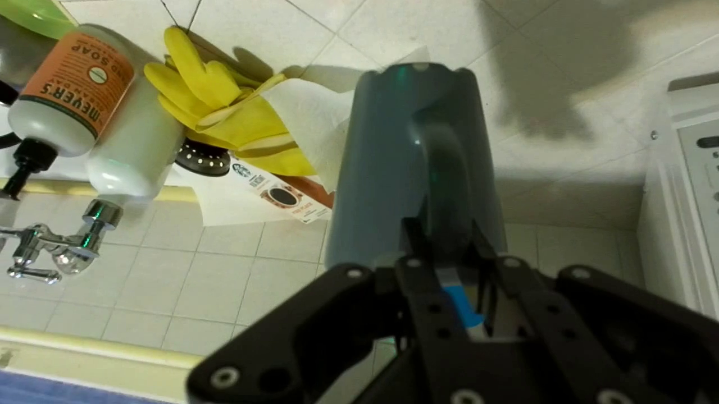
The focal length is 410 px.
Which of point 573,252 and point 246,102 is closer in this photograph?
point 246,102

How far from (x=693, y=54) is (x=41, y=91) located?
557mm

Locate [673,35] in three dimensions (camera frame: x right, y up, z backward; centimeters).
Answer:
(24.4, 13.3, -32.4)

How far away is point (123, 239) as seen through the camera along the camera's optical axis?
2.482 ft

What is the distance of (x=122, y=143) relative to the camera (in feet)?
1.38

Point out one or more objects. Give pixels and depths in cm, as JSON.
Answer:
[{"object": "mug", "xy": [377, 163], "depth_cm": 19.3}]

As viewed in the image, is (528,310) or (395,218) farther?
(395,218)

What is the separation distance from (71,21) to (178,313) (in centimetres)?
44.1

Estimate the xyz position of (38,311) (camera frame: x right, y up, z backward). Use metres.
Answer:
(-0.562, -0.186, -0.715)

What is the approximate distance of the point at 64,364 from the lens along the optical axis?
0.71 meters

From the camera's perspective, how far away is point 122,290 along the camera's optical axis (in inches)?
27.78

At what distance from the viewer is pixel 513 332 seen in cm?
10.7

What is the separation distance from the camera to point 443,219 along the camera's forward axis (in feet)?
0.49

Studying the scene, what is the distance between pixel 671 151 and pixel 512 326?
1.053 ft

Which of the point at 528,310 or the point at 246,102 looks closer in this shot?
the point at 528,310

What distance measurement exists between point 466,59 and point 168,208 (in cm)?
62.3

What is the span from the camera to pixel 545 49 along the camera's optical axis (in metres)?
0.35

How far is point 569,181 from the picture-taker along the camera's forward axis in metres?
0.52
